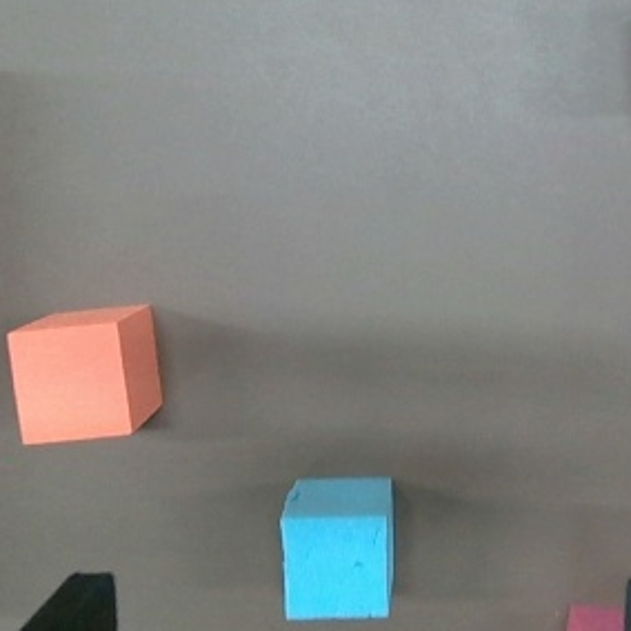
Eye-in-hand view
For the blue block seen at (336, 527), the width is 0.06m.
